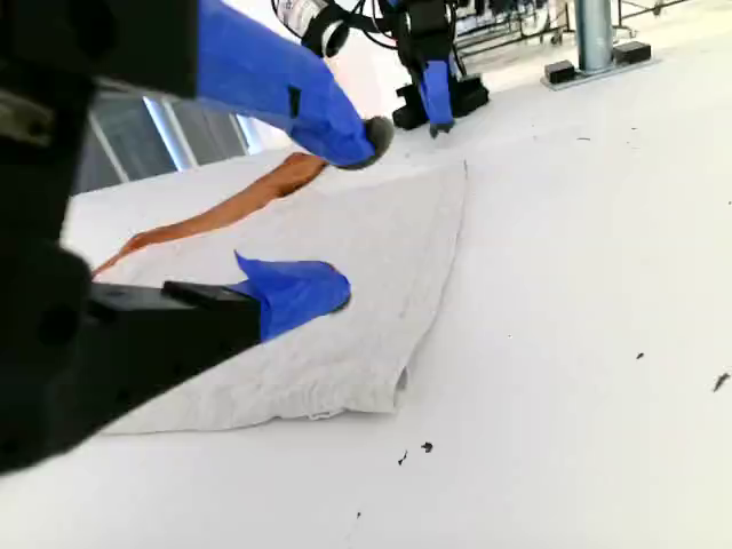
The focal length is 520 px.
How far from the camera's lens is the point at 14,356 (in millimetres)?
64

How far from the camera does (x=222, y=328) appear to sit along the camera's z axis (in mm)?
96

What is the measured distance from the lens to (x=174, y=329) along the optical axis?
0.285 feet

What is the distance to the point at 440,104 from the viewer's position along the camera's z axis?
1.895 ft

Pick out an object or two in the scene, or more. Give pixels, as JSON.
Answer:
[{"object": "grey cloth", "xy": [378, 263]}]

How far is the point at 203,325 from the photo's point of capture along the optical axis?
0.092 metres
